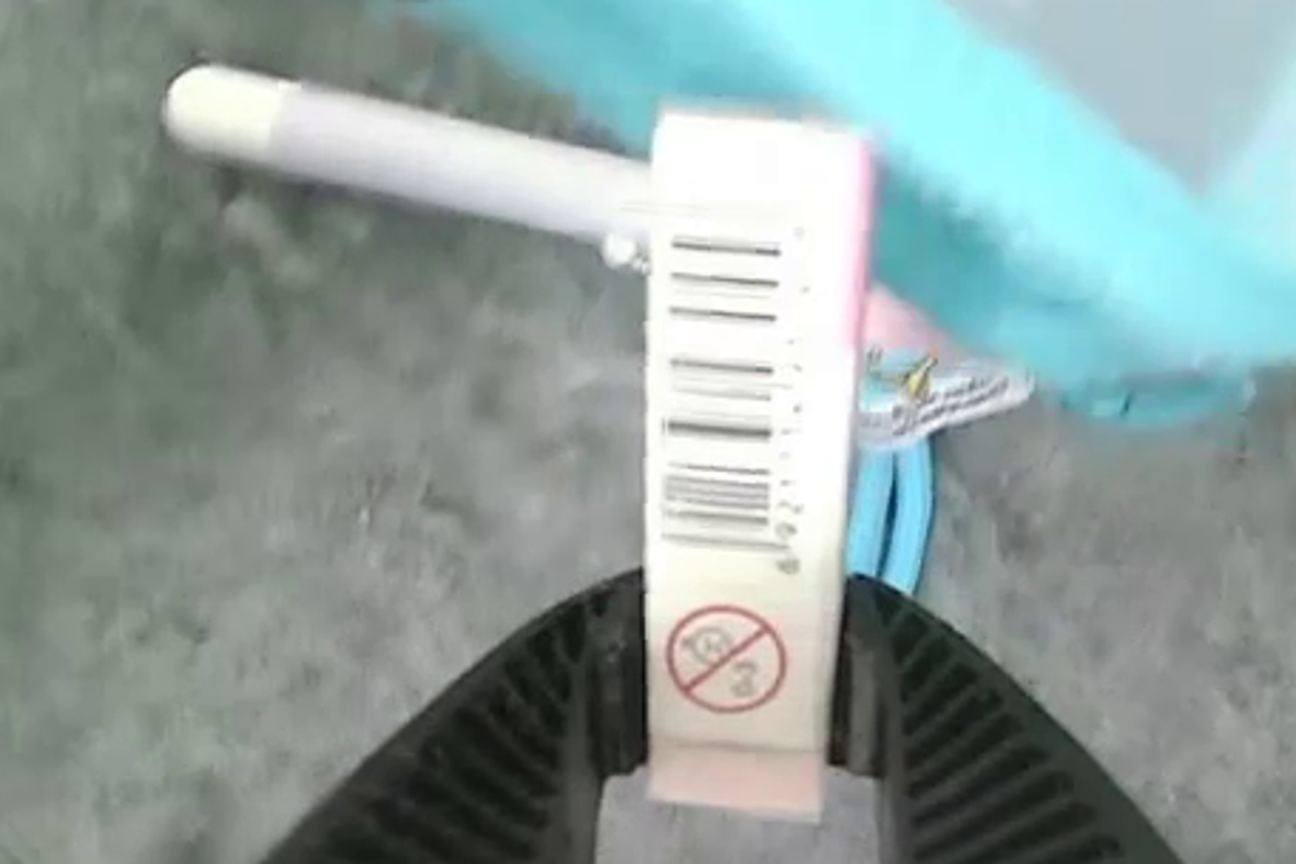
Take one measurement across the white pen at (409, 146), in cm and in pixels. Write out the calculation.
True size ≈ 1.3 cm
Edge pixels: (396, 200), (419, 112)
Apparent size = sqrt((419 - 396)^2 + (200 - 112)^2) = 91 px
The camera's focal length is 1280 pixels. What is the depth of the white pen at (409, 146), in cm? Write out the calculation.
Depth = focal length * true size / apparent size = 1280 * 1.3 / 91 = 18.3 cm
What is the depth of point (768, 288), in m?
0.097
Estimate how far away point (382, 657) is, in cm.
21.8
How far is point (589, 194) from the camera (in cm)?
18.4
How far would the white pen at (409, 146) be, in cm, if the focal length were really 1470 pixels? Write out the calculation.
Depth = focal length * true size / apparent size = 1470 * 1.3 / 91 = 21.0 cm
